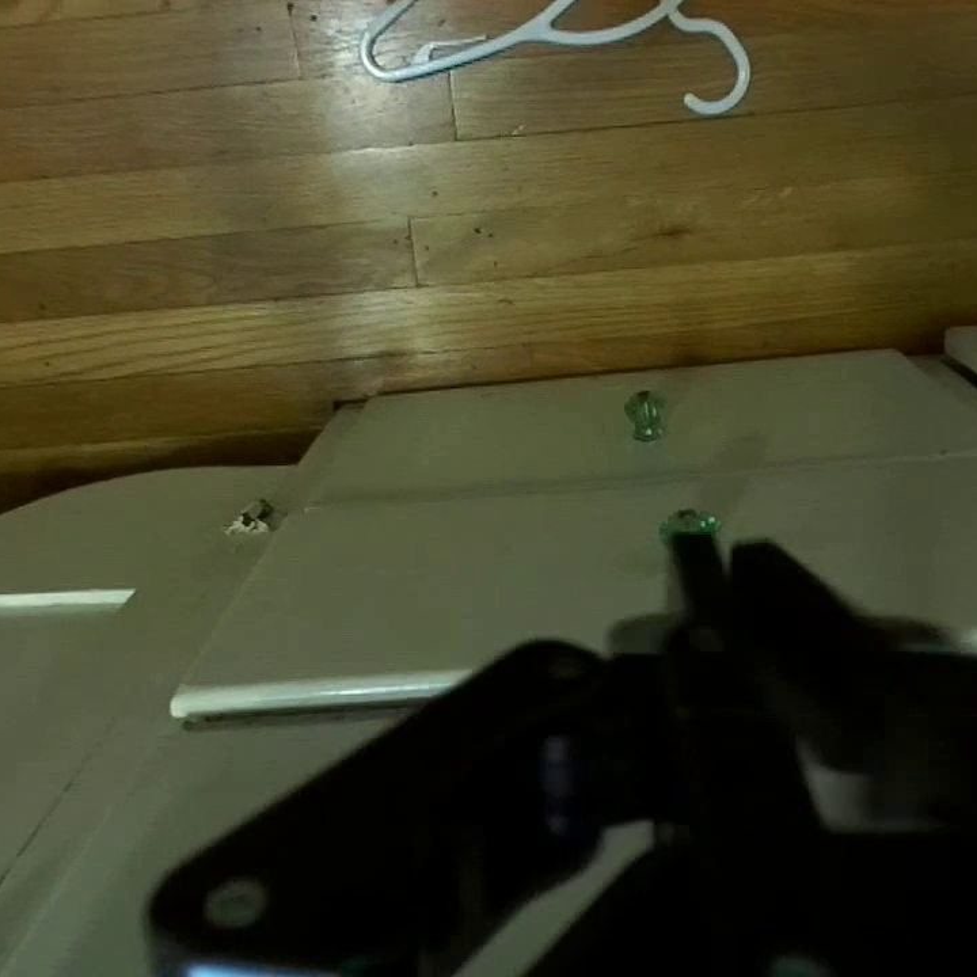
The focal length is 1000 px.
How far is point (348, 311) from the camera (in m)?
0.866
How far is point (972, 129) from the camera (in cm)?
79.9
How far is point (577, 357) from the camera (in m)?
0.876
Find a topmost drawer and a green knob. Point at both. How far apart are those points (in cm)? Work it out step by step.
Topmost drawer: at (847, 405), depth ≈ 71.3 cm
Green knob: at (642, 409), depth ≈ 68.5 cm
Difference across the image ≈ 14.9 cm
Depth difference = 71.3 − 68.5 = 2.8 cm
Total distance = √(difference across the image² + depth difference²) = √(14.9² + 2.8²) = 15.2 cm
